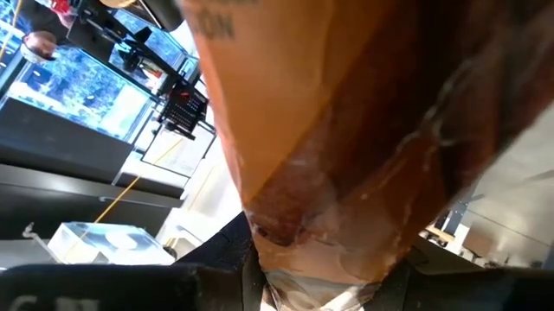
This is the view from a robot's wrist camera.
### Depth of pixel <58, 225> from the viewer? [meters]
It's roughly 3.41m from the lens.

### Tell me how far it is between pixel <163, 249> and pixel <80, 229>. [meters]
1.17m

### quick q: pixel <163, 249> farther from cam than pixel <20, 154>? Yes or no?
yes

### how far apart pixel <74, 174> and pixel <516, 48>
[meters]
I get 4.23m.

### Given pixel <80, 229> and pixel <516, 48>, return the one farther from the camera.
That would be pixel <80, 229>.

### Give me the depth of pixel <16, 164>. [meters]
Approximately 3.00m.

